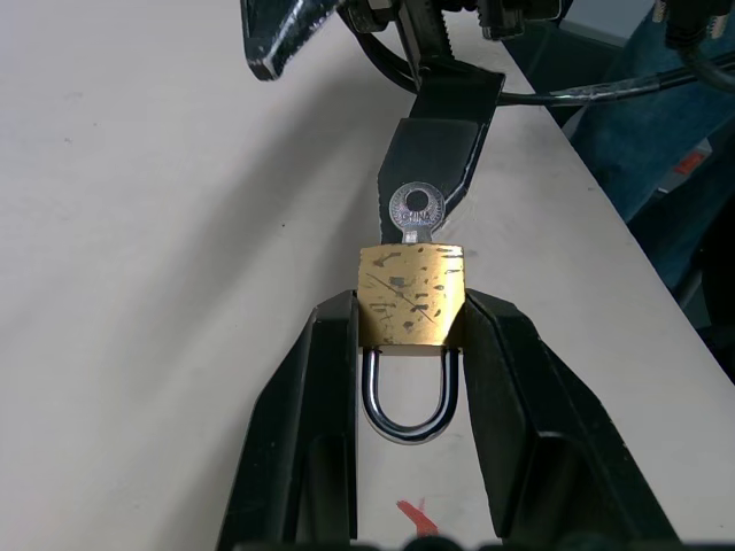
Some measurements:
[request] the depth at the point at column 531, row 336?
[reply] 7.5 centimetres.
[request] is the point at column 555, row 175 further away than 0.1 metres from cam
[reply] Yes.
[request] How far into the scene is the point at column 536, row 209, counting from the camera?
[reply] 24.8 centimetres.
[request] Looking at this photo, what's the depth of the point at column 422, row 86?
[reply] 14.4 centimetres.
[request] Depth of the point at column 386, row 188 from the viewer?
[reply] 12.1 centimetres.
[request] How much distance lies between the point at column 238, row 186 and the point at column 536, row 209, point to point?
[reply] 15.8 centimetres.
